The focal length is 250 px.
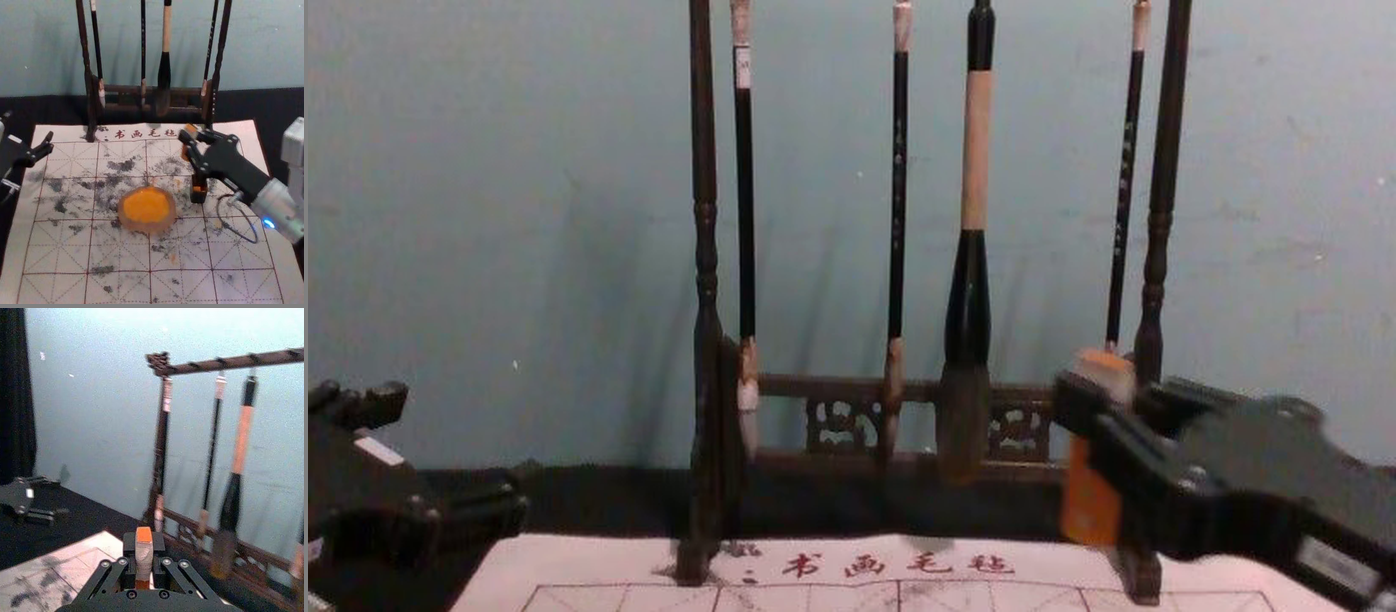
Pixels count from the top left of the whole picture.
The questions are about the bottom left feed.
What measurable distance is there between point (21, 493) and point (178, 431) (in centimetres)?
32.4

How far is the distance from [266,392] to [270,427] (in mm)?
57

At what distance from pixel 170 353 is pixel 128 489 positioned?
334 mm

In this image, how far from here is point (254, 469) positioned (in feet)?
1.452

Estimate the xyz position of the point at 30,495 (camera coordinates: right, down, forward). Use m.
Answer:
(-0.187, 0.055, 0.369)

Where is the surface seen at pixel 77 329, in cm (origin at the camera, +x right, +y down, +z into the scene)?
(-21.8, -38.5, 71.7)

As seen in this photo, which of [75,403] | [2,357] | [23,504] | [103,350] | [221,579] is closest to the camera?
[23,504]

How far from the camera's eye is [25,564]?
40.7 cm

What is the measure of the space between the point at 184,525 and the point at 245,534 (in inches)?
5.41

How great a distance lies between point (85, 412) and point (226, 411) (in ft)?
1.378

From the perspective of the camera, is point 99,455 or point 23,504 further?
point 99,455

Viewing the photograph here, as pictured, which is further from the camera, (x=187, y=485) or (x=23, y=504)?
(x=187, y=485)

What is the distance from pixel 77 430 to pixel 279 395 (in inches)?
21.62

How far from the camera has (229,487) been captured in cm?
31.8

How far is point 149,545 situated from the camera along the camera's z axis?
0.461 feet

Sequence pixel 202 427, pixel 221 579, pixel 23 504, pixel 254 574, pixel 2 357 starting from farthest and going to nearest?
pixel 2 357 → pixel 202 427 → pixel 221 579 → pixel 23 504 → pixel 254 574

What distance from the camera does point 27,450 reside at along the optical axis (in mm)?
905

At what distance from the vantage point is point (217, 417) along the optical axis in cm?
33.3

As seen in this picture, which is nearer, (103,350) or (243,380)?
(243,380)

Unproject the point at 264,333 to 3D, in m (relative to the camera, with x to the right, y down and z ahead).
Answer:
(0.183, -0.207, 0.422)

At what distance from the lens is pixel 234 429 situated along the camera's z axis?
0.461 meters

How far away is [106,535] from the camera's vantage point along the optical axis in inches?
20.91

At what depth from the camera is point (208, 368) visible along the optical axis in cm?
34.9
